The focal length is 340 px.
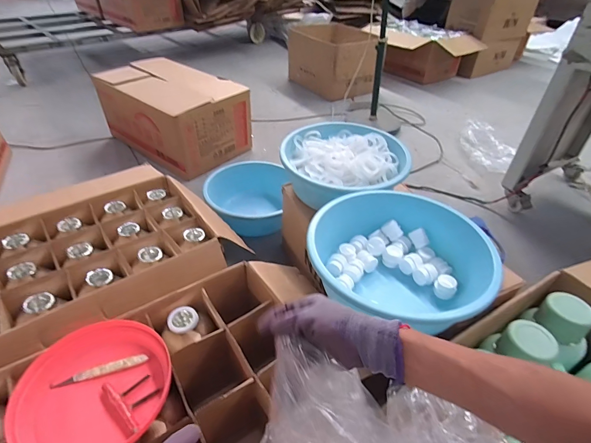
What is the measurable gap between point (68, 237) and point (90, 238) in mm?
49

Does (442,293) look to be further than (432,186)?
No

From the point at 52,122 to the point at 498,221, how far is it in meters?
2.19

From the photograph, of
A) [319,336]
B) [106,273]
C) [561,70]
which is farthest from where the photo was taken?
[561,70]

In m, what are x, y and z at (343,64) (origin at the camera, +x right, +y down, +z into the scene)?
(0.288, -0.941, 2.042)

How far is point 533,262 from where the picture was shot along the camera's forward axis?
1188 millimetres

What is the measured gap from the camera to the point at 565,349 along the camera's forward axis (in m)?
0.71

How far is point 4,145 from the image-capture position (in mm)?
1493

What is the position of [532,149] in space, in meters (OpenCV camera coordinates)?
(0.874, -0.265, 1.257)

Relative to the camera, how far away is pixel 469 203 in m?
1.44

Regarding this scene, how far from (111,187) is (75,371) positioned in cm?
54.7

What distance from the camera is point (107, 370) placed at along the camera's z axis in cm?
59.2

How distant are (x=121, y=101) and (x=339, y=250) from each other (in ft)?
4.02

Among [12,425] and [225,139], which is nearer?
[12,425]

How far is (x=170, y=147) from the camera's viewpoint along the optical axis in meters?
1.42

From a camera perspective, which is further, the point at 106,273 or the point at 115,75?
the point at 115,75

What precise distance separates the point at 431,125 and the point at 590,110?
738mm

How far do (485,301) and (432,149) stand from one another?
137.3 centimetres

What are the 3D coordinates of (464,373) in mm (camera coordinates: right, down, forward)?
(153, 138, 308)

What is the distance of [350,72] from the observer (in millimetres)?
2022

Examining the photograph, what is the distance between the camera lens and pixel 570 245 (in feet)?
4.06

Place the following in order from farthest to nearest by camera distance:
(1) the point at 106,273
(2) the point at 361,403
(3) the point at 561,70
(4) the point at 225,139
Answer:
(4) the point at 225,139 > (3) the point at 561,70 > (1) the point at 106,273 > (2) the point at 361,403

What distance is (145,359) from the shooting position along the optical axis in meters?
0.61
